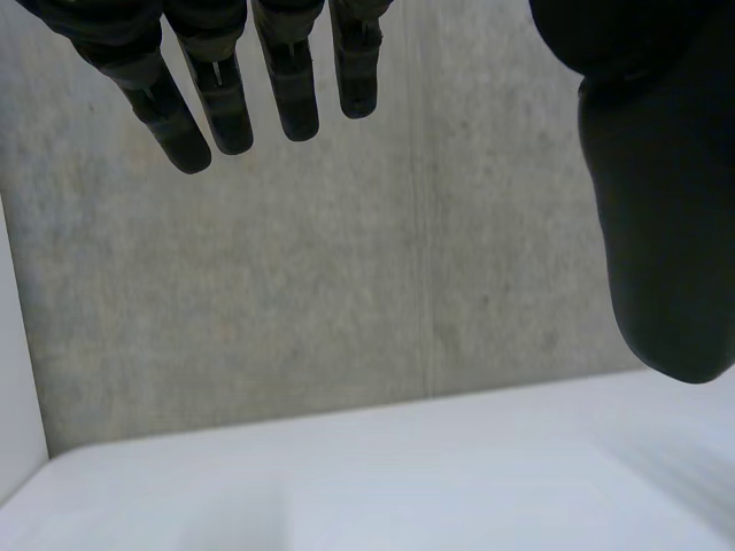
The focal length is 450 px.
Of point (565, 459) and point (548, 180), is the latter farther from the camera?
Yes
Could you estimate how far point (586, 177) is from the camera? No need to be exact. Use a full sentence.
The estimated depth of point (586, 177) from the camera is 721 mm.
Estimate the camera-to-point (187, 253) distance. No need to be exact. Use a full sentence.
Looking through the camera, point (187, 253) is about 637 mm away.
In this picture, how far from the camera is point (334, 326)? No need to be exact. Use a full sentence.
From where the picture was taken, point (334, 326) is about 685 mm away.
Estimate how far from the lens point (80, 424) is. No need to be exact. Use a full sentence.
The range from the camera to point (80, 424) is 641 mm.
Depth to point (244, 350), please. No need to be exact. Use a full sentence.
The distance between the lens and point (244, 350) is 667 mm.
